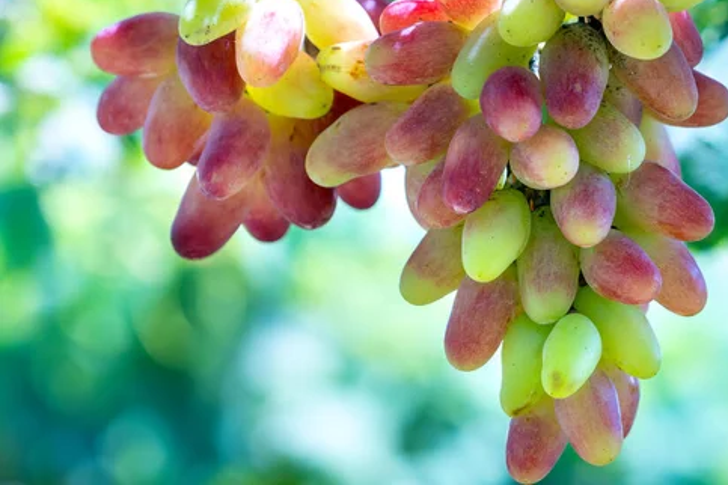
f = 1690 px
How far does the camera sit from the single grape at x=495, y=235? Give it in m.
~0.527 meters

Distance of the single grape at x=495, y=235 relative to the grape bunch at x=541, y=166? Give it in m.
~0.026 meters

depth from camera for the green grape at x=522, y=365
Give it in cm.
~53.9 centimeters

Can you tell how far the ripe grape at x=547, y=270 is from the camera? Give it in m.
~0.534 meters

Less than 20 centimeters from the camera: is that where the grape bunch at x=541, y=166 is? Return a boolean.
false

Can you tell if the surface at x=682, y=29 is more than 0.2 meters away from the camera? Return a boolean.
true

